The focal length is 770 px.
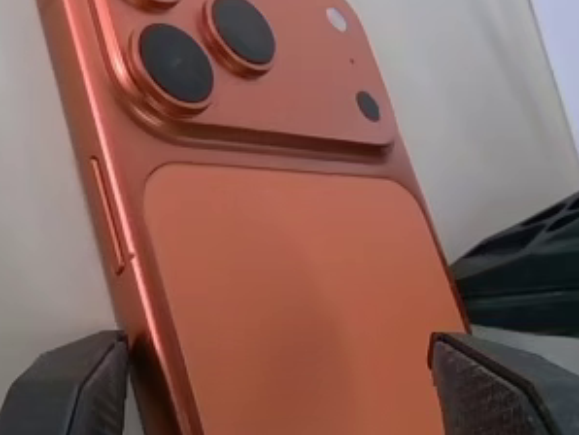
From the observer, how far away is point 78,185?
0.11 meters

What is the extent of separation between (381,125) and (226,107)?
0.151ft

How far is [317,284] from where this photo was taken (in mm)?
132

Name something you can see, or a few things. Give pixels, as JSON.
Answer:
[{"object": "copper-orange rounded phone", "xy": [294, 334]}]

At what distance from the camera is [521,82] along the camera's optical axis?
254 millimetres

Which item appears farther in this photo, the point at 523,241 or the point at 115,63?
the point at 523,241

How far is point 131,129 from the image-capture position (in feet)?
0.36

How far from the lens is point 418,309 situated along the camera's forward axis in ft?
0.50

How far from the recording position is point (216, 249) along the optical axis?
0.383 ft

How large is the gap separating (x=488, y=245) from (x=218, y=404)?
93 millimetres

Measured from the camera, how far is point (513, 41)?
26.1cm

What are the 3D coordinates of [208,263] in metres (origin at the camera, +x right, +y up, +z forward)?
(-0.012, -0.007, 0.113)

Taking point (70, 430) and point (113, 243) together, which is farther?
point (113, 243)

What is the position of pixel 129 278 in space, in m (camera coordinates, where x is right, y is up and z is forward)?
(-0.022, -0.008, 0.102)

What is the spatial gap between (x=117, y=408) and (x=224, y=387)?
16mm

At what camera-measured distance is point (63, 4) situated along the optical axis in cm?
11.4

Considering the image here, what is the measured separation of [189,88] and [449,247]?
84mm
